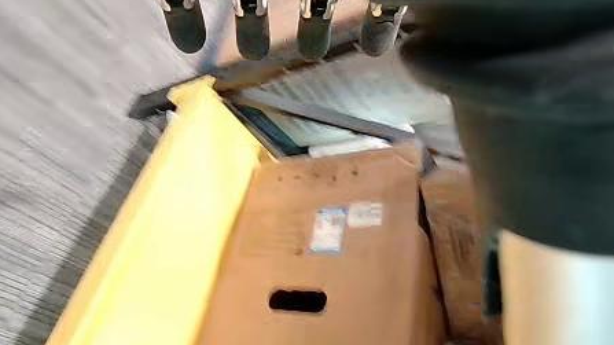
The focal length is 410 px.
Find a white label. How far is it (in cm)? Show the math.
Position in the image: (363, 215)
Opposite edges: (348, 215), (382, 215)
Size in the image = 382 − 348 = 34 px
Physical size ≈ 4.3 cm
Distance = focal length × physical size ÷ size in the image = 410 × 4.3 ÷ 34 = 51.9 cm
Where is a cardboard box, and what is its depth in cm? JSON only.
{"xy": [327, 241], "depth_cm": 52.1}
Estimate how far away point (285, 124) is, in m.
0.69
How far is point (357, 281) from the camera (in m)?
0.47
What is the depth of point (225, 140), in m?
0.65
